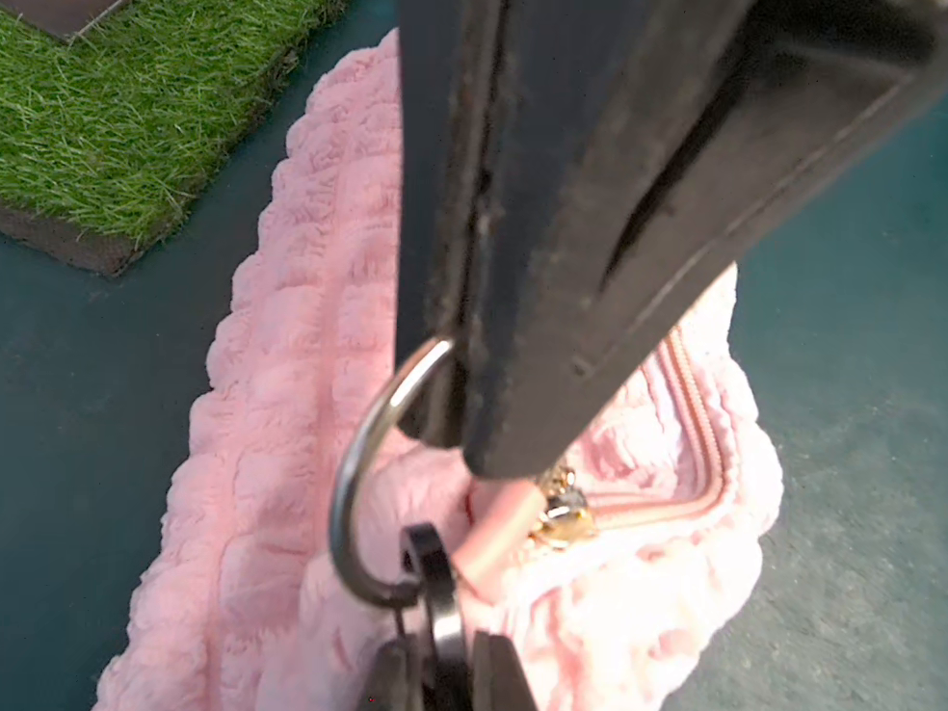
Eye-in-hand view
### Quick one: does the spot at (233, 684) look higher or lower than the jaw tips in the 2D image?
In the 2D image, the spot at (233, 684) appears lower than the jaw tips.

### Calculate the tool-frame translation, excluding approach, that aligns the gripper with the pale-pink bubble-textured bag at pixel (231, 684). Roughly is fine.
Move the gripper 4 cm left and 3 cm down.

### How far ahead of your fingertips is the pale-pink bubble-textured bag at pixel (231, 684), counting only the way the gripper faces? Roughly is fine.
Around 1 cm forward.

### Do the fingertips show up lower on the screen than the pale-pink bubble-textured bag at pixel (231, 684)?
No.

